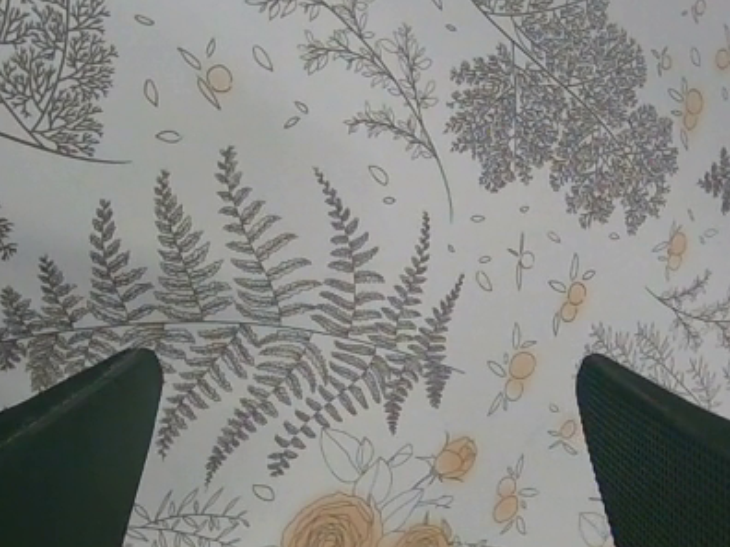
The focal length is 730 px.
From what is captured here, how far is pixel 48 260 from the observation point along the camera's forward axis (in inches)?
7.40

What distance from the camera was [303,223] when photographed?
0.729 feet

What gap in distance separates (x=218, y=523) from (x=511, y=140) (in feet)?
0.53

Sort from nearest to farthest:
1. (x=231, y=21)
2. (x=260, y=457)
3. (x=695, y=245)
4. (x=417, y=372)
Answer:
(x=231, y=21) → (x=260, y=457) → (x=417, y=372) → (x=695, y=245)

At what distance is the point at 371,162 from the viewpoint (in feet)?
0.75

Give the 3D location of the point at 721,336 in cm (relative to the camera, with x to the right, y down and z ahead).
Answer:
(16.9, 3.0, 34.0)

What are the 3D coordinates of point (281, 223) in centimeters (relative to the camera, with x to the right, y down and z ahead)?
(-2.5, -1.5, 21.8)

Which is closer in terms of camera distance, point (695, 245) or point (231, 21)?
point (231, 21)

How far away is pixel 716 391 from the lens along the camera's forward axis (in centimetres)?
34.6

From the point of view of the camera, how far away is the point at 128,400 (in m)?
0.13

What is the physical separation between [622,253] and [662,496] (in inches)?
8.01

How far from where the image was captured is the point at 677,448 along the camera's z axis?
0.328 feet

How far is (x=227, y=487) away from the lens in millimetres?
226

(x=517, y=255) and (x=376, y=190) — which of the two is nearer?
(x=376, y=190)

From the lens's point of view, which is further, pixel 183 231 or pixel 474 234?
pixel 474 234

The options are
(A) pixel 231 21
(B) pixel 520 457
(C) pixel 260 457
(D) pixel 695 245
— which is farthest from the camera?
(D) pixel 695 245

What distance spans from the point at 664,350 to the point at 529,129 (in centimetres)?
13.0

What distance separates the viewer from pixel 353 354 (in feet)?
0.79

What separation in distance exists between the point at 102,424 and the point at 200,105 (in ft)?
0.35

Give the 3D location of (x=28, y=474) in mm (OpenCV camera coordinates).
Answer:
(-45, 27, 96)

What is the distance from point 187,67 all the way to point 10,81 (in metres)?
0.04

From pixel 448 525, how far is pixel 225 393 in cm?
11.1

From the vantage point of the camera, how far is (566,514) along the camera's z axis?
0.31 meters
